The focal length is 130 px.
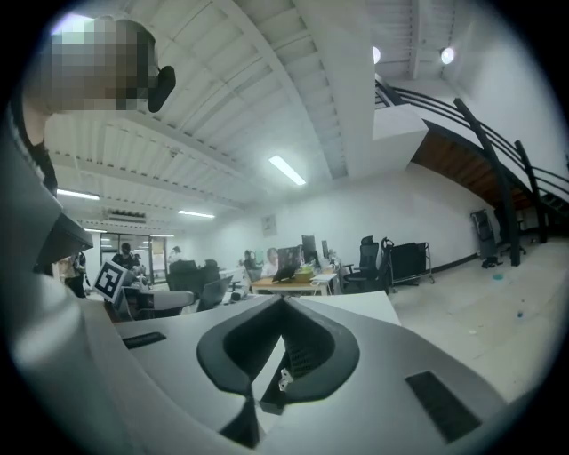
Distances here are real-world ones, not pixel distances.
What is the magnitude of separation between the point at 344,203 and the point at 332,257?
1.632 meters

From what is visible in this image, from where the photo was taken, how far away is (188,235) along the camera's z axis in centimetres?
647.1

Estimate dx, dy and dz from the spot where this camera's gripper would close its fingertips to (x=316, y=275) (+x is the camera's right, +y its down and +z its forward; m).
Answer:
(0.491, 0.610, 1.668)

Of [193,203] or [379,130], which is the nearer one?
[379,130]

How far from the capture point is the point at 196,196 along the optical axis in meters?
3.705

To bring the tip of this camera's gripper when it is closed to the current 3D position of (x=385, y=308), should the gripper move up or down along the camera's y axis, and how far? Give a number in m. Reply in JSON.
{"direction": "down", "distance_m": 0.407}

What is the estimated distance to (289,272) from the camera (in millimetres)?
1870

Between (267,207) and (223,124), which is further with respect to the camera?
(267,207)

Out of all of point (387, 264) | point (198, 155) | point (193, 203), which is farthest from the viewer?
point (193, 203)

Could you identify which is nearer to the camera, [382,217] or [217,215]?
[382,217]

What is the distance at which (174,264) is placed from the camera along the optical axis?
1.685 meters

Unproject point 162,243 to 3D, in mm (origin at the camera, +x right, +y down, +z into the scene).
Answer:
(-6592, 832, 5999)

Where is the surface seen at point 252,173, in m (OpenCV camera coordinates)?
(-0.781, -1.425, 3.360)

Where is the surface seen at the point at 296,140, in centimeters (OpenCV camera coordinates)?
(30.2, -179.9, 249.5)

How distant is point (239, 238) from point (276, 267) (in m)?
2.892

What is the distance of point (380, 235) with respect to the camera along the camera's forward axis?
10.679 ft

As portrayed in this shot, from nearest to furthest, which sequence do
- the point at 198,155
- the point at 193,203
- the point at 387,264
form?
the point at 387,264 < the point at 198,155 < the point at 193,203

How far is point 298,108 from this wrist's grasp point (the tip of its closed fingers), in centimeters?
234.1

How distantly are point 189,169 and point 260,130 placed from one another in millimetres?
1921

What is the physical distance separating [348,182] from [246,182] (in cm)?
309.2

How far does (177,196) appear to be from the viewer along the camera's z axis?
379.3 centimetres

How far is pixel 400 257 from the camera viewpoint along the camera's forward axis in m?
2.571

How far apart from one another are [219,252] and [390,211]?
6371mm

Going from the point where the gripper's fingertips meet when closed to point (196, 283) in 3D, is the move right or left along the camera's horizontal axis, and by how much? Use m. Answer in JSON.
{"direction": "left", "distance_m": 1.336}

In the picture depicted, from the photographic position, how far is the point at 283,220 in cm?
445.5

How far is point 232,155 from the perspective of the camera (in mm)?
2650

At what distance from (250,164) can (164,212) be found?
456.8 cm
